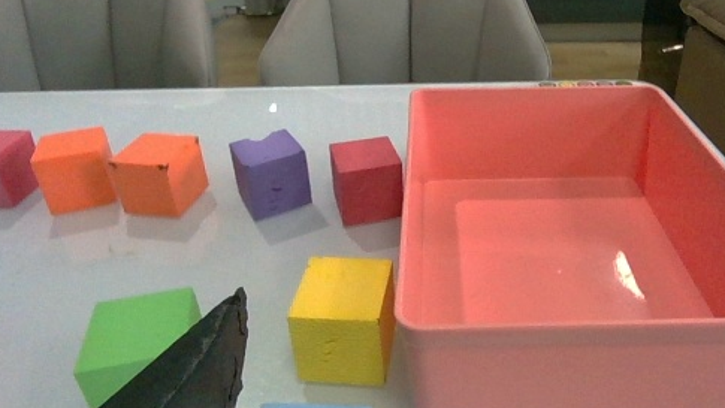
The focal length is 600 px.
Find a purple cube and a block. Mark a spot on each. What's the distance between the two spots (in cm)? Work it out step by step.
Purple cube: pixel (272, 174), depth ≈ 56.1 cm
Block: pixel (341, 308), depth ≈ 38.1 cm
Gap across the image ≈ 12.3 cm
Depth gap = 56.1 - 38.1 = 18.0 cm
Distance = √(gap across the image² + depth gap²) = √(12.3² + 18.0²) = 21.8 cm
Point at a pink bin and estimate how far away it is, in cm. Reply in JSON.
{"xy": [585, 244], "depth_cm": 53.4}
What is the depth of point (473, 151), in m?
0.617
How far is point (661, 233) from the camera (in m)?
0.543
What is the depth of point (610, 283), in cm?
49.0
